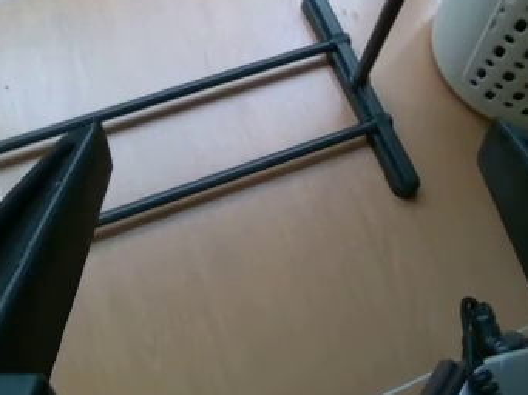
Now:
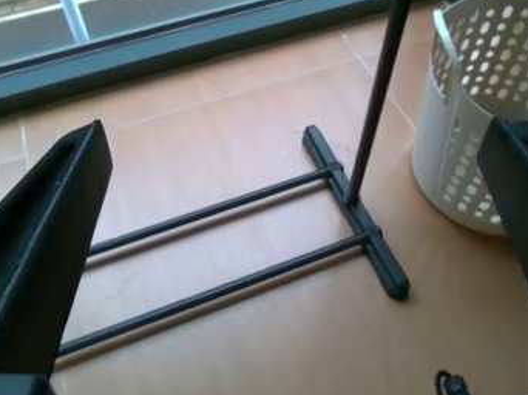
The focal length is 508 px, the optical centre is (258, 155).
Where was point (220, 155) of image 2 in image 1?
[201, 19]
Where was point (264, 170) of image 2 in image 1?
[255, 40]
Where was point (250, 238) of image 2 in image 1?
[237, 122]
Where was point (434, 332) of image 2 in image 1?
[443, 236]
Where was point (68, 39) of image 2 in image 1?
out of view
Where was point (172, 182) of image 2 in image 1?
[142, 51]
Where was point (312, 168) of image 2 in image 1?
[313, 40]
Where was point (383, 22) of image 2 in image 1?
out of view
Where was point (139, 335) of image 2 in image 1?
[105, 232]
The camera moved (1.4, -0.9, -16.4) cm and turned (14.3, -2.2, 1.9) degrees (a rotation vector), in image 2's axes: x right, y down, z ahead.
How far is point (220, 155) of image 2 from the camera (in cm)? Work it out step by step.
Match in image 1: (201, 19)
Lens distortion: small
Without the rotation = (201, 19) rotated by (-14.3, 2.2, -1.9) degrees = (220, 151)
Shift in y = 151 − 155 = -4 px, too small to triangulate
Depth by eye ≈ 107.5 cm
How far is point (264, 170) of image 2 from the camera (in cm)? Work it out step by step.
Match in image 1: (255, 40)
Lens distortion: small
Without the rotation = (255, 40) rotated by (-14.3, 2.2, -1.9) degrees = (273, 169)
Shift in x = 273 − 264 = 9 px, too small to triangulate
Depth by eye ≈ 105.3 cm
